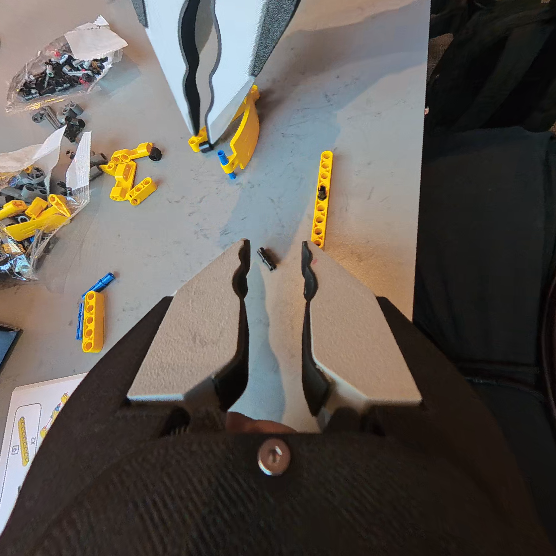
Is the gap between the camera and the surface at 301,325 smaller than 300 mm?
Yes
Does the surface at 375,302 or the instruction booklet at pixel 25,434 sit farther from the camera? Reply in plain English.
The instruction booklet at pixel 25,434 lies farther out.
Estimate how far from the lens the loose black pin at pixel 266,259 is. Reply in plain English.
Estimated at 166 mm.
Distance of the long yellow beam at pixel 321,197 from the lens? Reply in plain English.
About 167 mm.
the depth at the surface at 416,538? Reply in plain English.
I'd say 42 mm.
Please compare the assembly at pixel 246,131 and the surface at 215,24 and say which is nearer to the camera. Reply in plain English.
The surface at 215,24, it seems.
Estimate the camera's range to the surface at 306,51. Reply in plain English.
Somewhere near 222 mm.
